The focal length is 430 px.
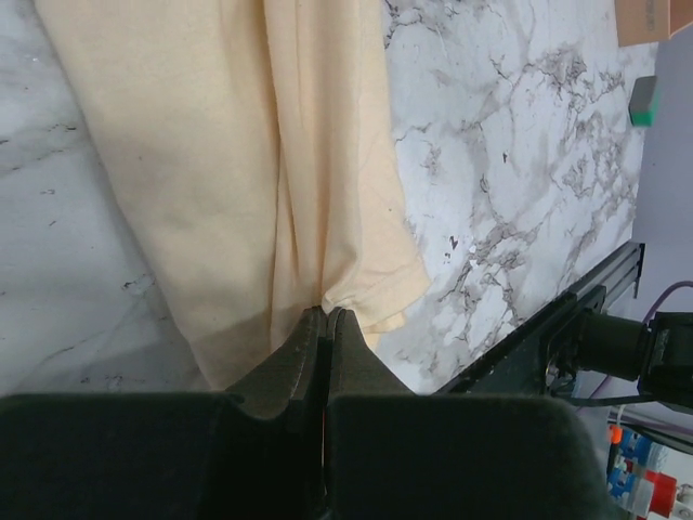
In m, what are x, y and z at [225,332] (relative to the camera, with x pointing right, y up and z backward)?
(-0.040, -0.021, -0.135)

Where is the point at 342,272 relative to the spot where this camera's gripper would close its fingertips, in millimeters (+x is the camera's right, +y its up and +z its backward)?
(4, 16, 7)

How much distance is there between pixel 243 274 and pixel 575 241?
400 millimetres

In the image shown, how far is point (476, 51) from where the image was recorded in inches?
9.37

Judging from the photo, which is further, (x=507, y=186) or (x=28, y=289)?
(x=507, y=186)

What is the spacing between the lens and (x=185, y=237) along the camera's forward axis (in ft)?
0.389

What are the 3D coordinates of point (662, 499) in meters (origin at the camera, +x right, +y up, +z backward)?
(0.689, -0.518, -0.928)

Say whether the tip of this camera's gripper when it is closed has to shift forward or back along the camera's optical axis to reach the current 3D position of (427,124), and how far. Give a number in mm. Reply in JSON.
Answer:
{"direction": "forward", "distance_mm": 66}

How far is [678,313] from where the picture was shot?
400 millimetres

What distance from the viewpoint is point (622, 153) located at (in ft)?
1.693

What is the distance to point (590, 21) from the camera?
0.363 metres

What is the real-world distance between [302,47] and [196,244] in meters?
0.068

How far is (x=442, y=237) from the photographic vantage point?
0.795ft

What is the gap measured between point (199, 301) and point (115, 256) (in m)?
0.026

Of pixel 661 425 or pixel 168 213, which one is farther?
pixel 661 425

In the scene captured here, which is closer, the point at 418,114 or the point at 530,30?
the point at 418,114

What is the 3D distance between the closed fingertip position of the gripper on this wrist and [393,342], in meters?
0.084

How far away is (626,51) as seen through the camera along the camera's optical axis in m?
0.459

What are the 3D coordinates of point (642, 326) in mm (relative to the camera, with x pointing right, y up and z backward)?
(294, -62, -422)

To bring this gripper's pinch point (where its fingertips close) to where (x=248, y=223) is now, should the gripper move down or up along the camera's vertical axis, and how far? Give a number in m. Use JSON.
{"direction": "up", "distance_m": 0.032}

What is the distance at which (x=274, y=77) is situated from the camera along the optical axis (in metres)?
0.127

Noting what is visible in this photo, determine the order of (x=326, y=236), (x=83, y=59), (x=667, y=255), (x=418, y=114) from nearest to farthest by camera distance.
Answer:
(x=83, y=59) < (x=326, y=236) < (x=418, y=114) < (x=667, y=255)

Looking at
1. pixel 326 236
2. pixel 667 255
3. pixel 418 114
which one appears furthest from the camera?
pixel 667 255

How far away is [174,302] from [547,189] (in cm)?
32.0

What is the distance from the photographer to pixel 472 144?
0.251m

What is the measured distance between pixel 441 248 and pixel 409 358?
0.065 m

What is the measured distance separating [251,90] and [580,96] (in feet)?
1.173
